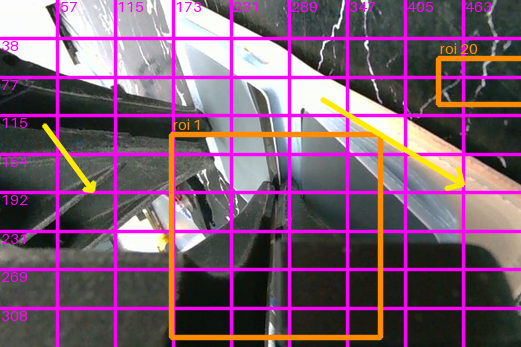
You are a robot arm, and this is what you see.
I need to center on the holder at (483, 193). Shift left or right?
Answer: right
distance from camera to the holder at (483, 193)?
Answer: approx. 7.6 cm
